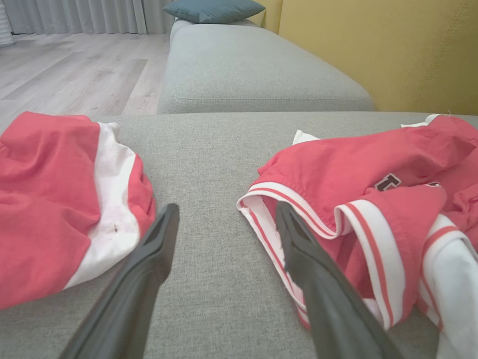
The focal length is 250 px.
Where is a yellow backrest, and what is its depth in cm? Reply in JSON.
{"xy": [439, 53], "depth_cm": 51.2}
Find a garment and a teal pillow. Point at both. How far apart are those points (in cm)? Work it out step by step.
Garment: pixel (3, 246), depth ≈ 13.8 cm
Teal pillow: pixel (202, 10), depth ≈ 137.1 cm
Gap across the image ≈ 104.5 cm
Depth gap = 137.1 - 13.8 = 123.3 cm
Straight-line distance = √(gap across the image² + depth gap²) = √(104.5² + 123.3²) = 161.6 cm
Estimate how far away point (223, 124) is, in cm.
36.4
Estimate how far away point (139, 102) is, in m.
1.366
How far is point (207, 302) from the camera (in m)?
0.161
